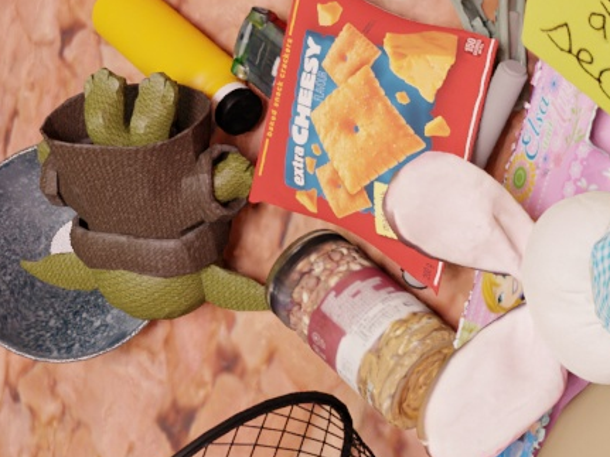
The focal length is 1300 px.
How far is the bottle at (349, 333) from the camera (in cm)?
67.5
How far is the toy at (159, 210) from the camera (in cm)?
75.1
